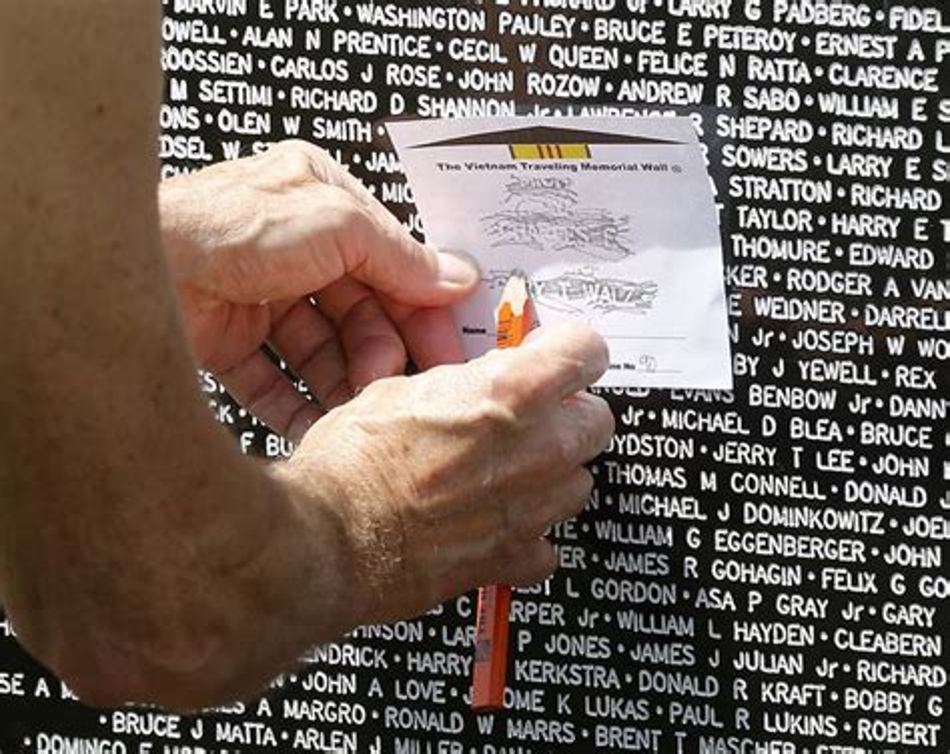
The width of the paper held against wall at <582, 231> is 12.3 centimeters.
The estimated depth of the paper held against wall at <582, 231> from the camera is 105.6 centimeters.
